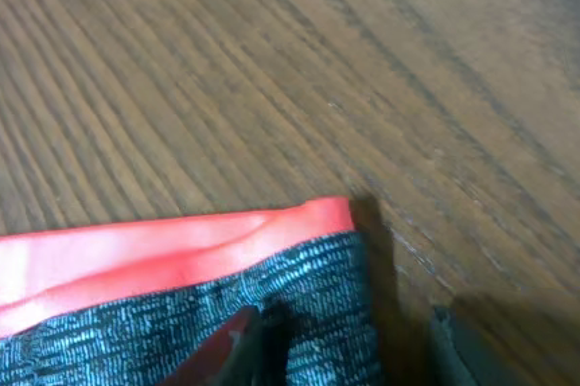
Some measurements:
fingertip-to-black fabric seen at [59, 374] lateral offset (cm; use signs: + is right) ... -6.8
